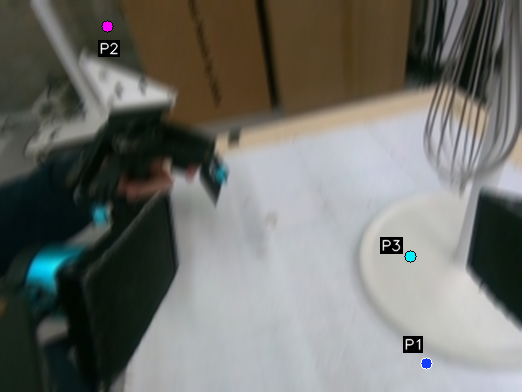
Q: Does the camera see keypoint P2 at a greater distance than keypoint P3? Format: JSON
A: {"result": true}
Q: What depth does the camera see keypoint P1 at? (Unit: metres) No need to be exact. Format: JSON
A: {"result_m": 0.3}
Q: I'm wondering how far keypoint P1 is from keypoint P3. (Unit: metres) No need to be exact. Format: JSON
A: {"result_m": 0.1}
